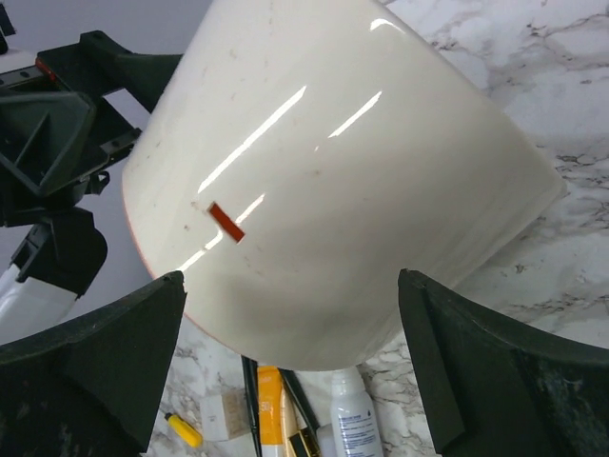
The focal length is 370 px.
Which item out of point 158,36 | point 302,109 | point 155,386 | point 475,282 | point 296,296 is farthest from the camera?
point 158,36

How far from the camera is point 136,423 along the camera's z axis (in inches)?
4.17

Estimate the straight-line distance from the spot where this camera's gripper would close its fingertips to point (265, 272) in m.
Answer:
0.02

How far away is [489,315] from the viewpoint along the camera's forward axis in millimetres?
95

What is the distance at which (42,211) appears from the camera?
34.5 cm

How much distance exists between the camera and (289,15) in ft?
0.47

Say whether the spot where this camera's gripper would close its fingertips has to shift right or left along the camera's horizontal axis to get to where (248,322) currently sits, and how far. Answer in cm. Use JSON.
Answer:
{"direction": "left", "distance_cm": 2.2}

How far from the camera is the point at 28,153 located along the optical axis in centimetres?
24.4

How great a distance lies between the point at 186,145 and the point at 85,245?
252 mm

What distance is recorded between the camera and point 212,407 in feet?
1.59

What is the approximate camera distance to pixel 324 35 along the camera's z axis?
13.5 centimetres

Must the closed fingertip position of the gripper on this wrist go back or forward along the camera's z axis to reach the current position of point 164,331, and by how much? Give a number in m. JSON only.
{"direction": "back", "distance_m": 0.022}

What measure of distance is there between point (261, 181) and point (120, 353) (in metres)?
0.08

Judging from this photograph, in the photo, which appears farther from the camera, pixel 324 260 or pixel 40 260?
pixel 40 260

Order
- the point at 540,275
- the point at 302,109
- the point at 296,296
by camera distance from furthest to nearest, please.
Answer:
1. the point at 540,275
2. the point at 296,296
3. the point at 302,109

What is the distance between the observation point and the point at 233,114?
0.511 ft

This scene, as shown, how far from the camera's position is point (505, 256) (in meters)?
0.31

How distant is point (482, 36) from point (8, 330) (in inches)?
20.16

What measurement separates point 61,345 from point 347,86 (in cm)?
11.5

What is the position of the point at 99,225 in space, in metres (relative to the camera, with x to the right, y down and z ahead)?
(-0.404, -0.012, 0.720)

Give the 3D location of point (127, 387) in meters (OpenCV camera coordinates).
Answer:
(-0.049, 0.043, 0.101)

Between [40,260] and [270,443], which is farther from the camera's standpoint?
[270,443]

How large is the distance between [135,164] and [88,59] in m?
0.18

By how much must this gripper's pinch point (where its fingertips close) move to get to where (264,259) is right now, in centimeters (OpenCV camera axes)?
(-1.3, -0.7, 1.2)

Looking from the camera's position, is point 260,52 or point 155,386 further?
point 260,52

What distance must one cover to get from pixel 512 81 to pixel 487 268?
0.16 m

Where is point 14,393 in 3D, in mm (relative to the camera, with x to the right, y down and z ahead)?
(-49, 27, 62)
